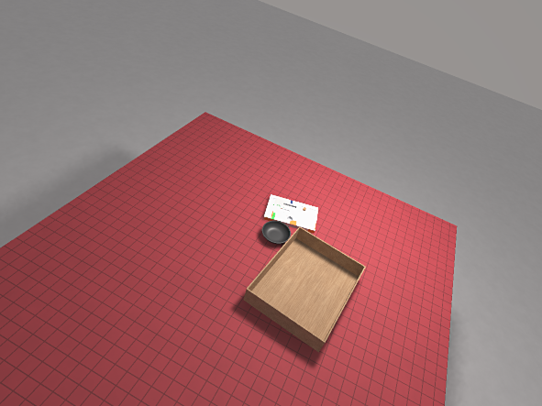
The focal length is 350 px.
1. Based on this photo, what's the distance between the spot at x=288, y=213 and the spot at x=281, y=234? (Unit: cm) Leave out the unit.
8.5
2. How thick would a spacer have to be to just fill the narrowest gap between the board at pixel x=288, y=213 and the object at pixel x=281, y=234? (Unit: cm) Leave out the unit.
1.3
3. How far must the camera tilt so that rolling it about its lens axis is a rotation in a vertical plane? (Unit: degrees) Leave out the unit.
43
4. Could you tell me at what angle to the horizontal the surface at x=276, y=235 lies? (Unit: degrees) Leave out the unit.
1
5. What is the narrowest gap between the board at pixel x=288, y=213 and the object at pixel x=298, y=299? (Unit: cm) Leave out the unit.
3.9
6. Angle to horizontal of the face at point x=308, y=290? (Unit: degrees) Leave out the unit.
0
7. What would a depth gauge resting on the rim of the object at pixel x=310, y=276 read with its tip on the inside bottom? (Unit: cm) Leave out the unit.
5.0
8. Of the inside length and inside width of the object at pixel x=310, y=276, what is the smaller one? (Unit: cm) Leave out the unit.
21.9
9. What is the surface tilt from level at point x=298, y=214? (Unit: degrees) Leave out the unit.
1
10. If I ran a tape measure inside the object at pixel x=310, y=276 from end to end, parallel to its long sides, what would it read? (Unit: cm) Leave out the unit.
26.6
